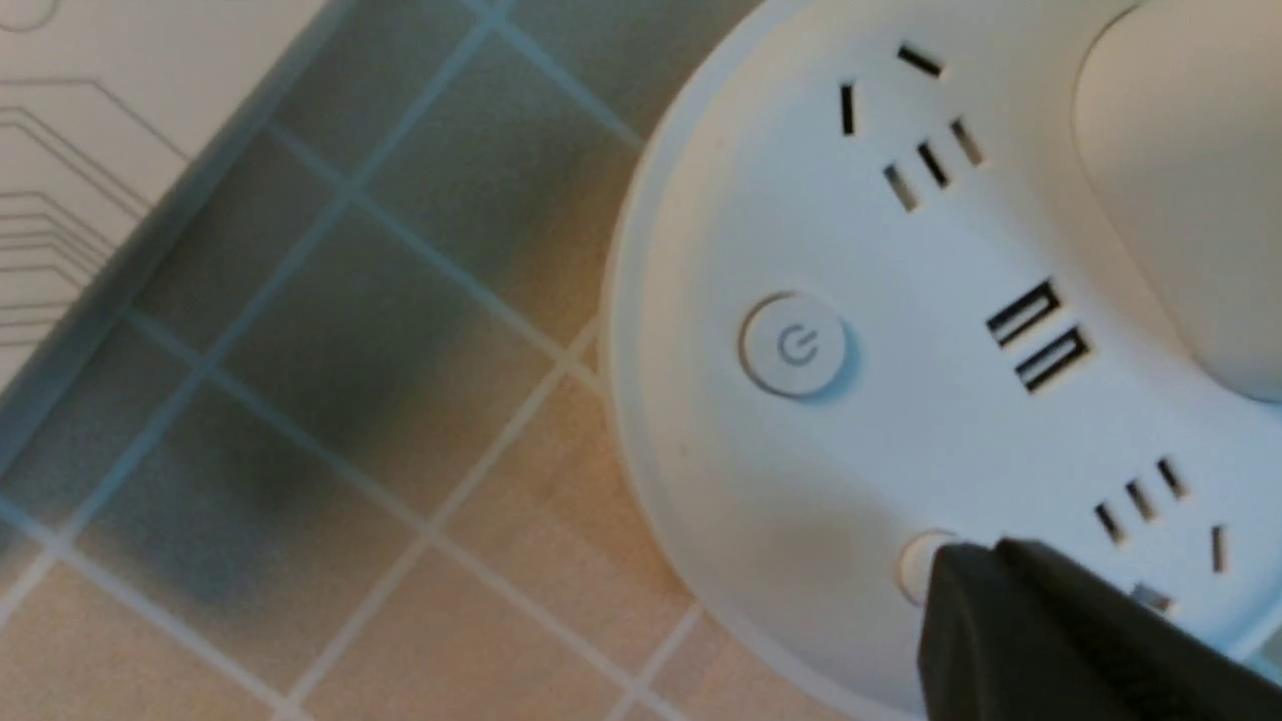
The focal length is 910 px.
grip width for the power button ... 0.6 inches.
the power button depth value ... 5.2 inches.
